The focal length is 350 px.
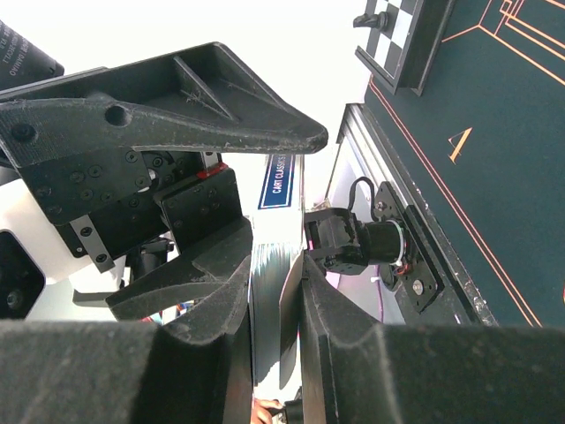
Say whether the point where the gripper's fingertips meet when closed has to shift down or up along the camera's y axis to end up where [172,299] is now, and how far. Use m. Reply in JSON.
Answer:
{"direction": "down", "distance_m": 0.028}

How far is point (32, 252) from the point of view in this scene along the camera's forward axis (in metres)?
0.174

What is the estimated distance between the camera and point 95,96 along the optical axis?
0.444 feet

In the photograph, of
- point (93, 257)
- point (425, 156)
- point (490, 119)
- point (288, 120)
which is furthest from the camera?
point (425, 156)

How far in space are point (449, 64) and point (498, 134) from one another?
0.375 feet

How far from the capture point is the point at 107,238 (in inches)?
7.50

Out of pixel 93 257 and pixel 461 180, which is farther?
pixel 461 180

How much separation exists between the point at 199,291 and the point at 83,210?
7.3 cm

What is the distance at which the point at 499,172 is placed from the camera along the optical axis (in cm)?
32.3

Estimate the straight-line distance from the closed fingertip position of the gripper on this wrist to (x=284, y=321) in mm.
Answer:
43

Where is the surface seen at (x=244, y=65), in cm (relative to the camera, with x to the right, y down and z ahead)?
(-1.8, -6.9, 16.0)

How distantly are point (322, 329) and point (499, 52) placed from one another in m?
0.358

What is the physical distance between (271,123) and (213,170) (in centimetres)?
8.7

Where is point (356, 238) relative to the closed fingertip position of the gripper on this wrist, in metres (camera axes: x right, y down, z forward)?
(0.097, 0.010, 0.305)

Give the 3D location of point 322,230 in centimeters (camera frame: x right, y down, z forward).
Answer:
(5.2, 1.9, 45.5)

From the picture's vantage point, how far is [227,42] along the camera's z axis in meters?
0.554

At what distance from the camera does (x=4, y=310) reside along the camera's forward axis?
155mm

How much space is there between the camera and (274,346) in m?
0.111

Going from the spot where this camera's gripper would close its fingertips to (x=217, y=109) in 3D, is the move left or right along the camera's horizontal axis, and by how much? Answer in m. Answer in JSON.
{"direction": "left", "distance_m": 0.025}

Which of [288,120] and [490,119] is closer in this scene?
[288,120]

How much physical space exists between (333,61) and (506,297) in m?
0.461

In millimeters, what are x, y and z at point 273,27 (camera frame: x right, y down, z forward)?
(-15, -299, 547)

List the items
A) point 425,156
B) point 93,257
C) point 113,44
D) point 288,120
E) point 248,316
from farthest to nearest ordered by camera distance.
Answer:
point 113,44, point 425,156, point 93,257, point 288,120, point 248,316

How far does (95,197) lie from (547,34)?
1.131ft

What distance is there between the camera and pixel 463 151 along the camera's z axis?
1.215 ft

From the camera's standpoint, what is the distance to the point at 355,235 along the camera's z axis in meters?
0.454

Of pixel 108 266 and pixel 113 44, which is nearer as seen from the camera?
pixel 108 266
